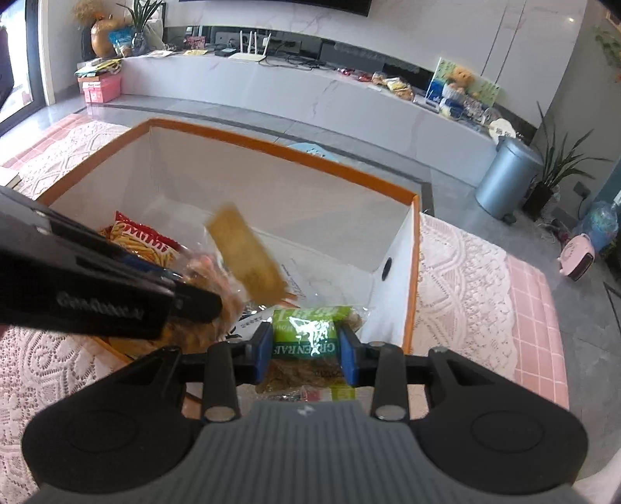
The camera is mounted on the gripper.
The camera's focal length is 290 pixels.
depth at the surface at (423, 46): 1.19 meters.
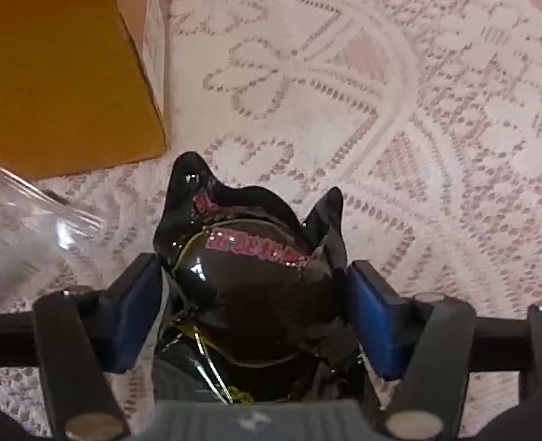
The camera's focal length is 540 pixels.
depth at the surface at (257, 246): 0.13 meters.
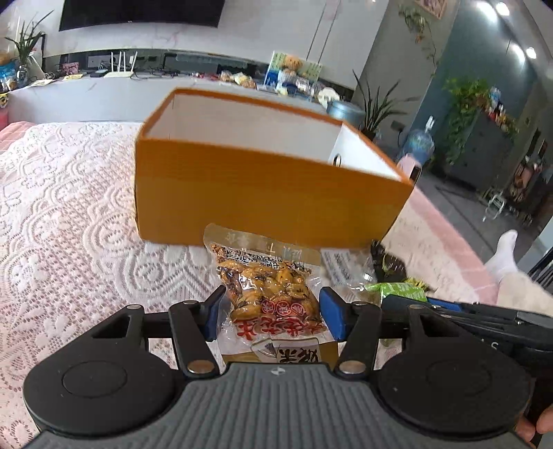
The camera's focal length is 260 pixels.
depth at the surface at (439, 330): 0.07 meters.
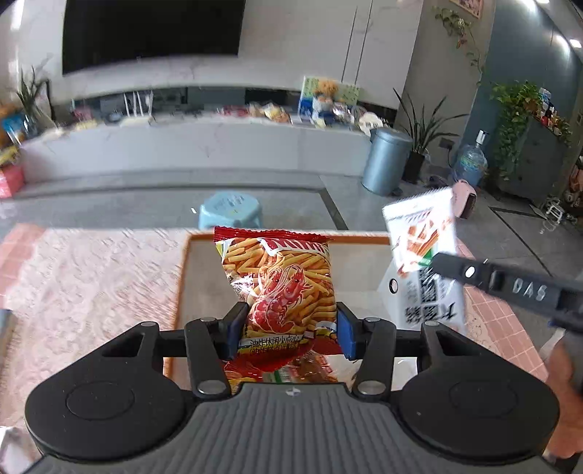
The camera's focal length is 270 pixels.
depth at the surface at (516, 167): 1.89 meters.
